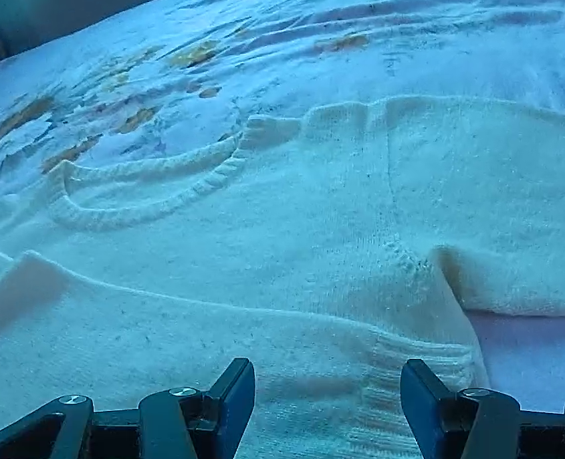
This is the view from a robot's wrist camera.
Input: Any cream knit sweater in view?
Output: yes
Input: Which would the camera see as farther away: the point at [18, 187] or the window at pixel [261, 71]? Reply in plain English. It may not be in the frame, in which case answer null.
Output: null
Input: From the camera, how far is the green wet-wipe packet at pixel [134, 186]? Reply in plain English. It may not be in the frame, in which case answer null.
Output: null
